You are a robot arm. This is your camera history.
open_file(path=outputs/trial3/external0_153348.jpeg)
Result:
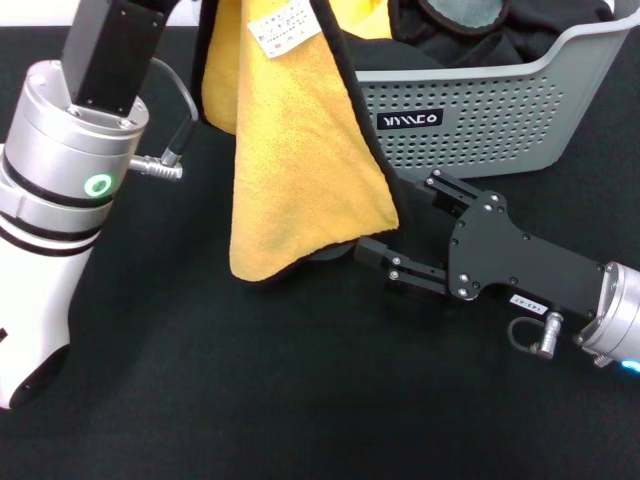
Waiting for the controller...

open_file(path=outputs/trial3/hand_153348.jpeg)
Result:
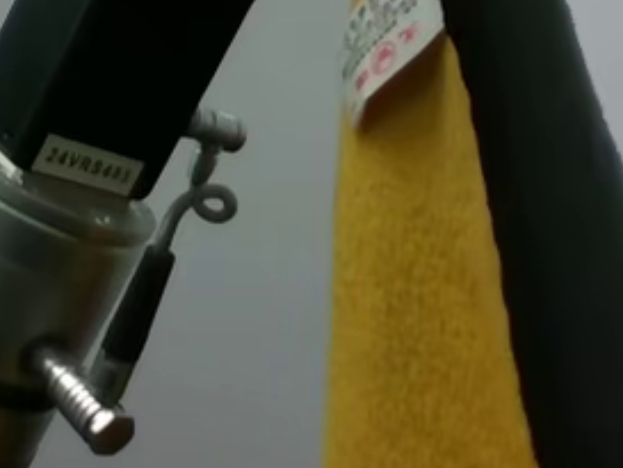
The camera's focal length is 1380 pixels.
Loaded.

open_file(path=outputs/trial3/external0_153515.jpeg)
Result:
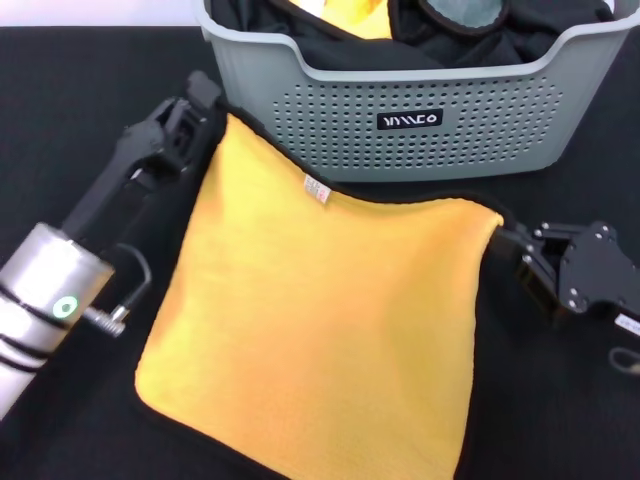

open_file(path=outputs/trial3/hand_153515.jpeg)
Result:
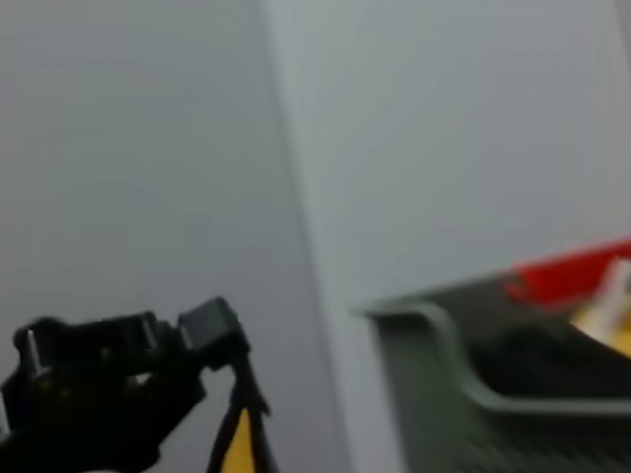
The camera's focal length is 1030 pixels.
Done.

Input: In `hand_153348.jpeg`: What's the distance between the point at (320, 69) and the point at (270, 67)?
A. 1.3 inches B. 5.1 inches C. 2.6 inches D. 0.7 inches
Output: A.
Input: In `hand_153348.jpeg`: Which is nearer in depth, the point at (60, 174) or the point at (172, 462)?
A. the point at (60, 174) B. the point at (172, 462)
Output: A.
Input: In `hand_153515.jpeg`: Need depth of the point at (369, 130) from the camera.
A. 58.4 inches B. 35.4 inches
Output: B.
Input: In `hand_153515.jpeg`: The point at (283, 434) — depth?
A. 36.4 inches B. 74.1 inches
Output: A.
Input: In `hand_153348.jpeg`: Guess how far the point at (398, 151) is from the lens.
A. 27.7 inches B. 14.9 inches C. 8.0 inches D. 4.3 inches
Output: C.
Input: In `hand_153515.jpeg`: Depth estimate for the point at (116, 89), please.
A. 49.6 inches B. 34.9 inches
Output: B.
